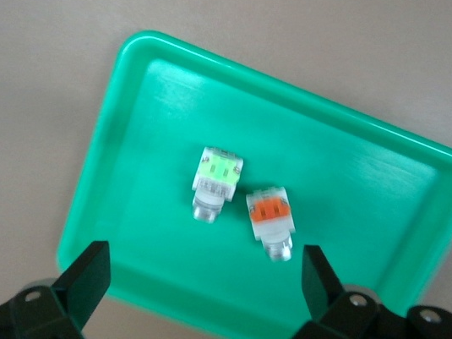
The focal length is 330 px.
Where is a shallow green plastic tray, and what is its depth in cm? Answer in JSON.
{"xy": [166, 69], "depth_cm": 29.8}
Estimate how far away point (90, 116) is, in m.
0.309
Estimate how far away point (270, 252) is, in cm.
30.2
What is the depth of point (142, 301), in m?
0.321
